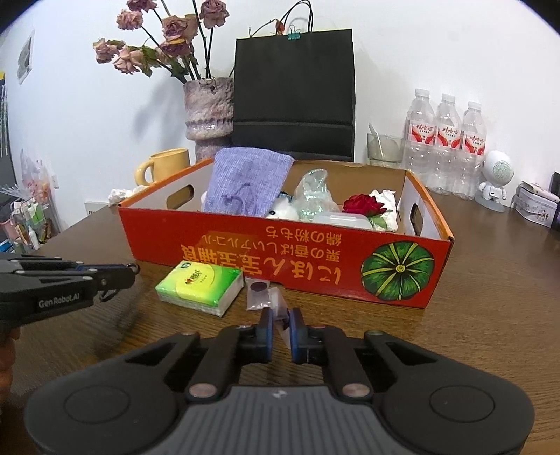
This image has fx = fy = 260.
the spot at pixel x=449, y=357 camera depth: 16.0 centimeters
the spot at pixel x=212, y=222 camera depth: 21.6 centimeters
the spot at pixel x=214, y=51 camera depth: 52.8 centimeters
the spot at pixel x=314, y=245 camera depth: 20.1 centimeters
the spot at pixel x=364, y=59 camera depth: 44.3 centimeters
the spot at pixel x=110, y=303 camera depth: 21.8 centimeters
